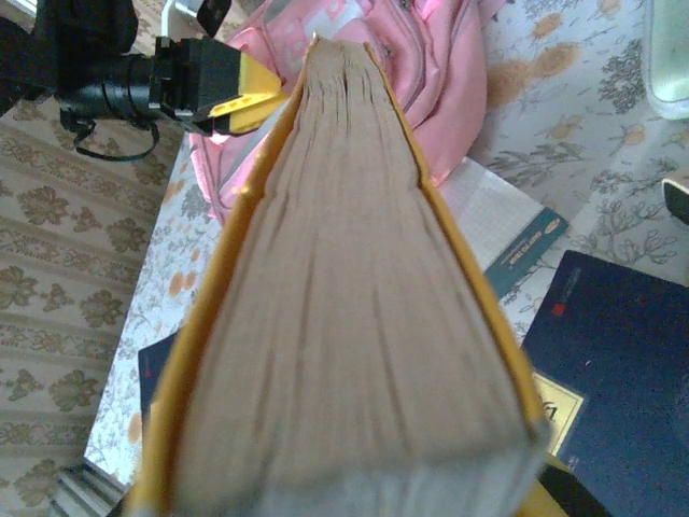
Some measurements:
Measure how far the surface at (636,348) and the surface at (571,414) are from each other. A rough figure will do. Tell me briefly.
The distance is about 5 cm.
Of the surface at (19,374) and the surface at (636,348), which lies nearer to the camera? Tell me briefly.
The surface at (636,348) is closest.
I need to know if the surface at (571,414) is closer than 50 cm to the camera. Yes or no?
Yes.
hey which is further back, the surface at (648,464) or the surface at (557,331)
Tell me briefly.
Farther: the surface at (557,331)
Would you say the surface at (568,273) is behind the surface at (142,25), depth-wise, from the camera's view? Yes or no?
No.
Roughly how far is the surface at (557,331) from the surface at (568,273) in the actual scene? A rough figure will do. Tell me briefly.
Estimated: 4 cm.
